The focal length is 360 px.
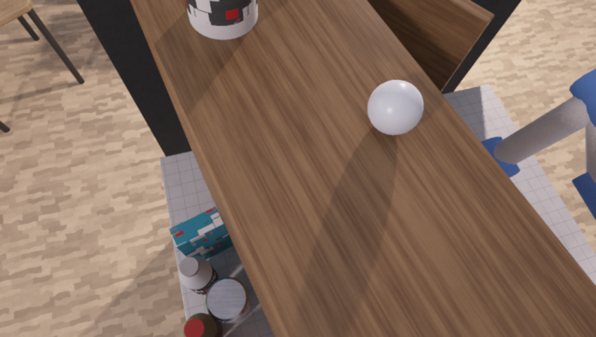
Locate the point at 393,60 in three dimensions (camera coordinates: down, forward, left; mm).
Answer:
(-93, 312, -82)

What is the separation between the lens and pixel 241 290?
63.7 centimetres

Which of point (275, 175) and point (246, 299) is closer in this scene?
point (275, 175)

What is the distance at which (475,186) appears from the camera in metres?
0.267

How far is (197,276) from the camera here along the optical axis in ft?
1.988

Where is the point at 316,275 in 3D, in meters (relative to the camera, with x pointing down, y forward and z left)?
(0.068, 0.232, -0.012)

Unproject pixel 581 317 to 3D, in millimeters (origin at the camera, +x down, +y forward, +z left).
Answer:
(95, 232, -181)

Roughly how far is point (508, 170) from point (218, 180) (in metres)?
0.639

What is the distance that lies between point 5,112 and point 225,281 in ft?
5.392

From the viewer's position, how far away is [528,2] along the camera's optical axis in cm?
223.1

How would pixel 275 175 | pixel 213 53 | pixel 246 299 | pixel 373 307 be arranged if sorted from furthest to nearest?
pixel 246 299, pixel 213 53, pixel 275 175, pixel 373 307

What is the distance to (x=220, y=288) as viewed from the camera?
0.635m

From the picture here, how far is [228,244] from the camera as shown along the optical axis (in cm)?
75.2

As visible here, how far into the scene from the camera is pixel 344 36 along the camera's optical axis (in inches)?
12.62

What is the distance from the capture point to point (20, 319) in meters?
1.311

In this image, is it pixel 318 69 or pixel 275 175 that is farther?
pixel 318 69

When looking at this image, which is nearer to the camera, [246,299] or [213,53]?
[213,53]

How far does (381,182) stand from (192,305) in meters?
0.594

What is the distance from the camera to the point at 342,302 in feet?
0.741

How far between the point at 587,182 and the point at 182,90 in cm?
68.2

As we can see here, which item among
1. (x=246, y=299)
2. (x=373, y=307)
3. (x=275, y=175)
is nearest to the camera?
(x=373, y=307)

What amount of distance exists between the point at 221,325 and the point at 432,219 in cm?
56.0

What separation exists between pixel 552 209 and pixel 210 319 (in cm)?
81.1
